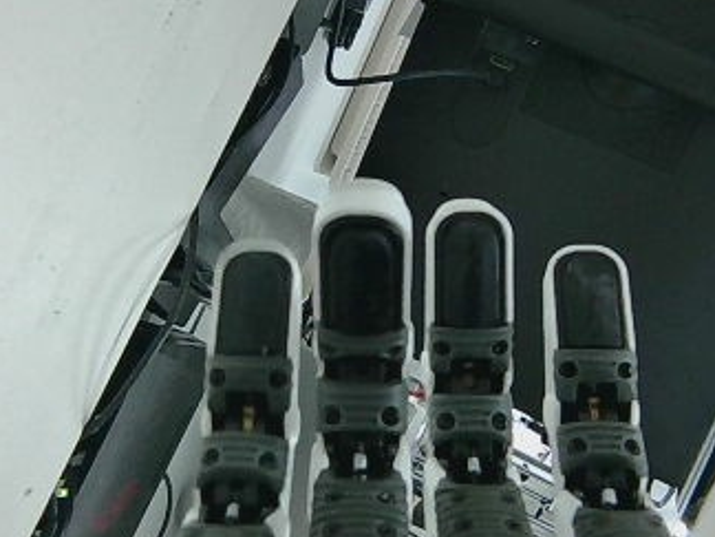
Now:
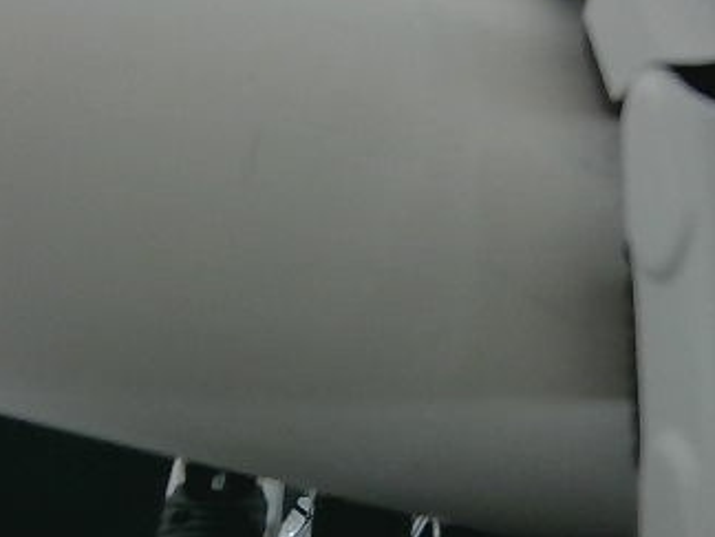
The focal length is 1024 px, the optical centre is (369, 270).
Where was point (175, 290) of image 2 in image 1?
out of view
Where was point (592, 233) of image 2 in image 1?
out of view
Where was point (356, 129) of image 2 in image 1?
out of view
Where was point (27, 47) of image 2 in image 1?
out of view
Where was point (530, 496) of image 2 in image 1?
out of view
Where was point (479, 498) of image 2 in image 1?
out of view
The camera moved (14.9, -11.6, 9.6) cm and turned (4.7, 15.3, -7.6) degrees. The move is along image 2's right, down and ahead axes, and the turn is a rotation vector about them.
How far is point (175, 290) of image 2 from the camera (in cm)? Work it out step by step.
Same point in image 1: out of view, so can't triangulate
Depth ≈ 10.3 cm
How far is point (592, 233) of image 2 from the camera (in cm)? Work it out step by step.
Same point in image 1: out of view, so can't triangulate
Depth ≈ 9.9 cm
